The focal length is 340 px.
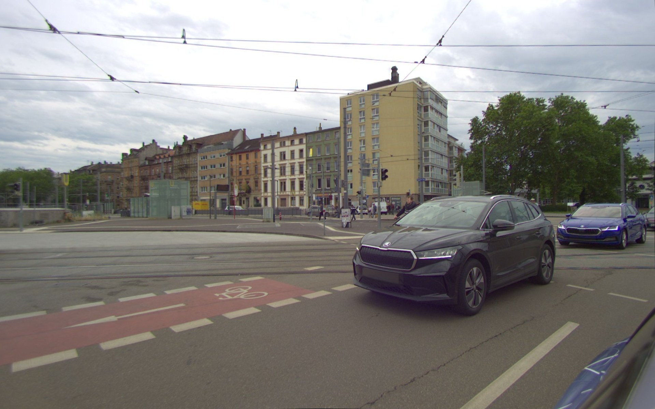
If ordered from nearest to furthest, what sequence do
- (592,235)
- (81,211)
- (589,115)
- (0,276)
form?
(0,276)
(592,235)
(81,211)
(589,115)

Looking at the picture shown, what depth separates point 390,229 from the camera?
5.26 m

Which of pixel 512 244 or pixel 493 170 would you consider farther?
pixel 493 170

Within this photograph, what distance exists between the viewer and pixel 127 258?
9.61 m

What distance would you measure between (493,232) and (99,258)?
10.2m

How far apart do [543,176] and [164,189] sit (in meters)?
57.9

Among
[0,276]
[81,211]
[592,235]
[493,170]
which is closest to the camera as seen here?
[0,276]

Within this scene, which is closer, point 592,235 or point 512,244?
point 512,244

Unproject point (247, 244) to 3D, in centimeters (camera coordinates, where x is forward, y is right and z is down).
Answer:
(1280, -287, 160)

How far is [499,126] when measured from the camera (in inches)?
2519

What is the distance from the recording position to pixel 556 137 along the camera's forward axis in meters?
54.7

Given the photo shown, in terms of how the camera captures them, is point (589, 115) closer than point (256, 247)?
No

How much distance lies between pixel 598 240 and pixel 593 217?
2.54 ft

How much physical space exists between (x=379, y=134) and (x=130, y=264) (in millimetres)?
58722

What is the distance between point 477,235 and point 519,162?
201 ft

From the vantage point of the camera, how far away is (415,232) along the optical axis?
4.89 m

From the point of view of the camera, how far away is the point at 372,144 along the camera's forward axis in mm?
64552

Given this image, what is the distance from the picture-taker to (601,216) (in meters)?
11.2

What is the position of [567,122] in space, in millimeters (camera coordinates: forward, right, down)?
(59969, 43194, -13351)

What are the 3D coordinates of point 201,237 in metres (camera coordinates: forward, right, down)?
(15.60, -5.61, 1.65)

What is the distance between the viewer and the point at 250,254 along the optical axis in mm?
10032

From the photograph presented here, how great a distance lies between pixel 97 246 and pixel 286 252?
24.7ft

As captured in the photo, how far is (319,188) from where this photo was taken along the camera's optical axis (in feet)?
236
